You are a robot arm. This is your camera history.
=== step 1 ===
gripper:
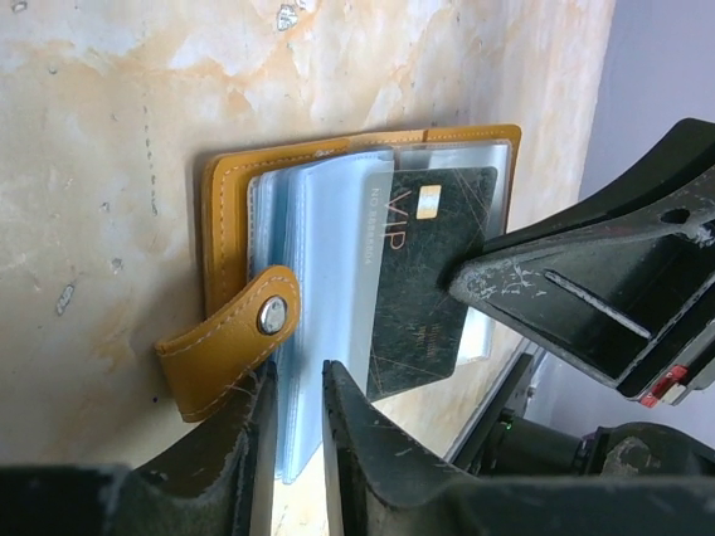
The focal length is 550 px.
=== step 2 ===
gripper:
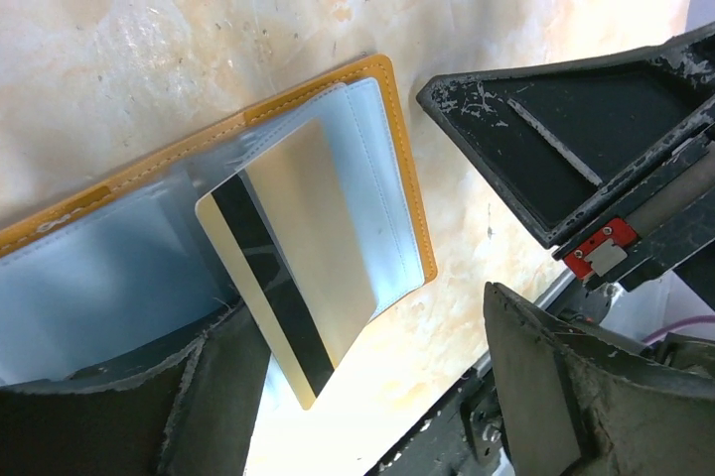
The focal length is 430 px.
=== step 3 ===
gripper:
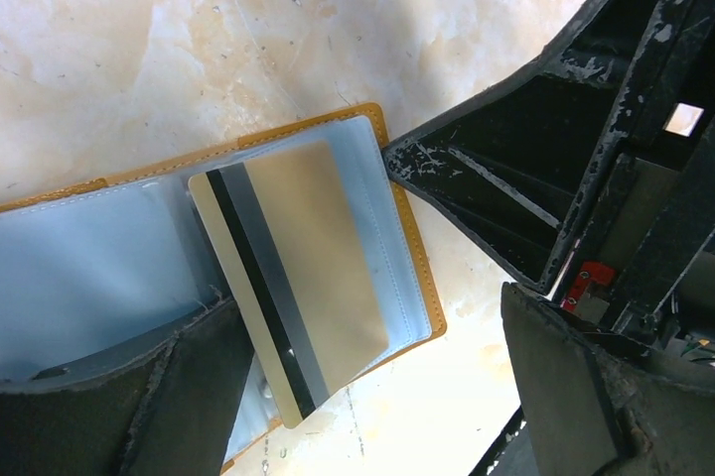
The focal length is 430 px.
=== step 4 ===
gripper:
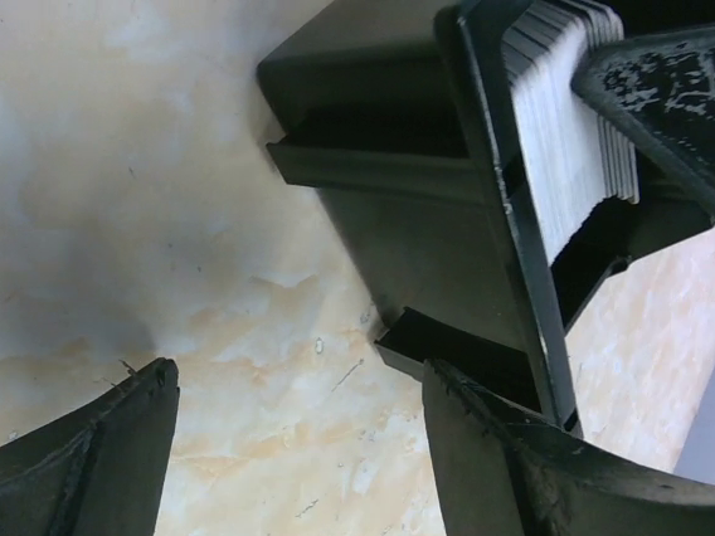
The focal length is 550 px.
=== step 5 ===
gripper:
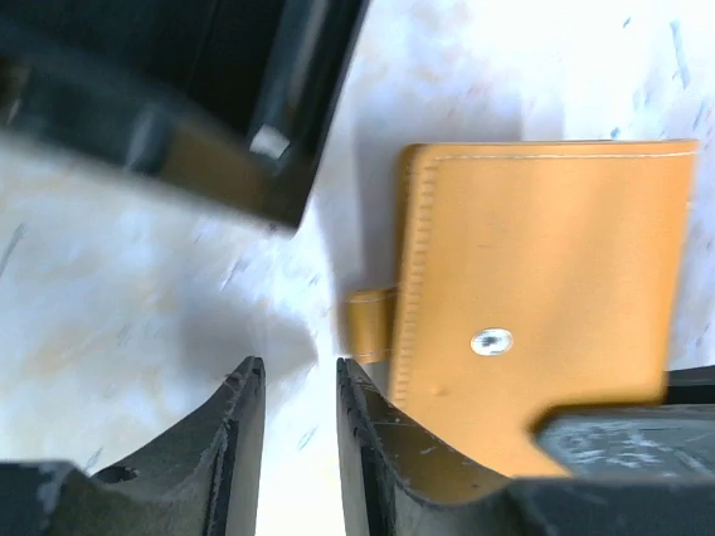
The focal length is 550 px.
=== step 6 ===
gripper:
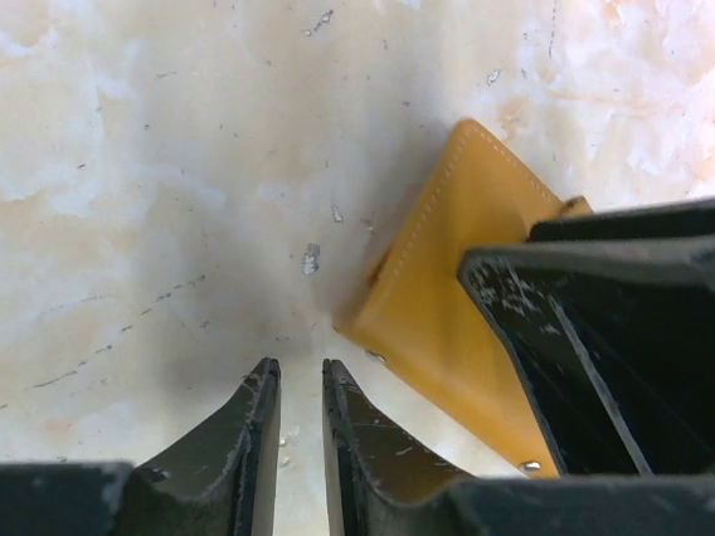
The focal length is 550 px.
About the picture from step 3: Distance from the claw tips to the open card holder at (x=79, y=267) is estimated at 91 millimeters.
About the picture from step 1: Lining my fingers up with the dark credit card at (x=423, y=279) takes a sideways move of 44 millimeters to the right.
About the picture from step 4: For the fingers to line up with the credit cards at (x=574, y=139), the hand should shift 72 millimeters to the right.
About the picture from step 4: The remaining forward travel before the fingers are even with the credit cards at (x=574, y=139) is 41 millimeters.
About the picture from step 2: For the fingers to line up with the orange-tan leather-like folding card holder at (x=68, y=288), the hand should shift 79 millimeters to the left.
